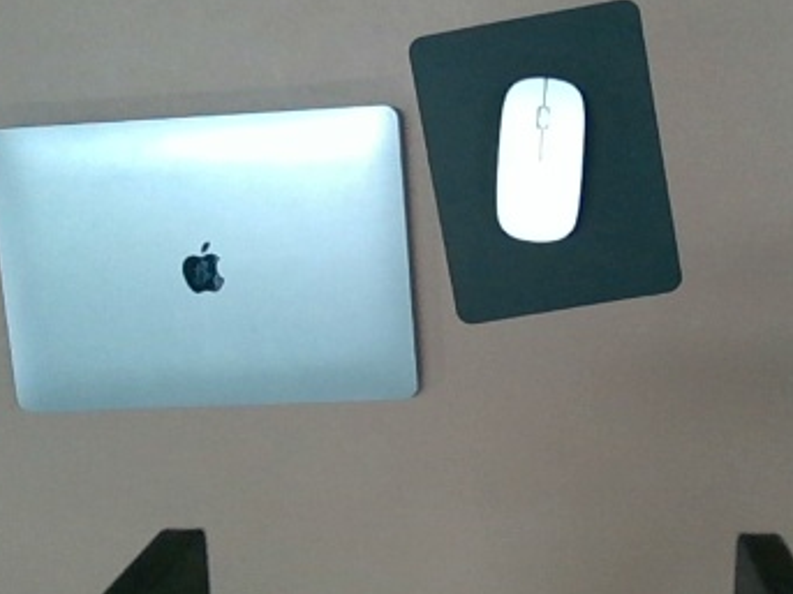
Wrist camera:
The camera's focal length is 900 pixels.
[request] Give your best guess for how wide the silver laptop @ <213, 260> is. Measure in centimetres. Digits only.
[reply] 21.0
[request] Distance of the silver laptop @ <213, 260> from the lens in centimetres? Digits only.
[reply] 64.9
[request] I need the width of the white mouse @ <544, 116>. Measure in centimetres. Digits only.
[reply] 5.7
